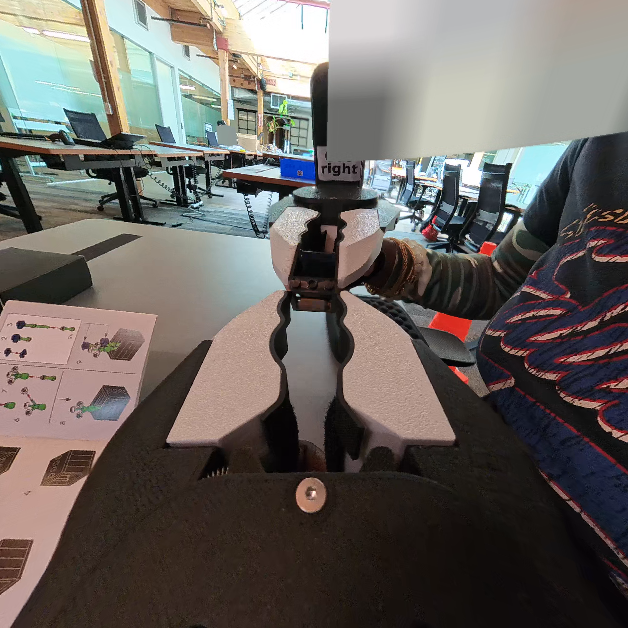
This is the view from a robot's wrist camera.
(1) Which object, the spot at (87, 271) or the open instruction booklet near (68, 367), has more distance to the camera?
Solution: The spot at (87, 271).
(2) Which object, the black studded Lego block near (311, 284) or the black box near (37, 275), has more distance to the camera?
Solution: The black box.
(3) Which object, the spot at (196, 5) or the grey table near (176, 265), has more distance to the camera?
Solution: The spot at (196, 5).
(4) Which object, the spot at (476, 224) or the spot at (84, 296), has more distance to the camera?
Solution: The spot at (476, 224).
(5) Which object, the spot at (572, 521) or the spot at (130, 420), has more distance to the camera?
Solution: The spot at (572, 521).
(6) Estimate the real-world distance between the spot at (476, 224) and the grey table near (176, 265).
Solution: 2754 millimetres.
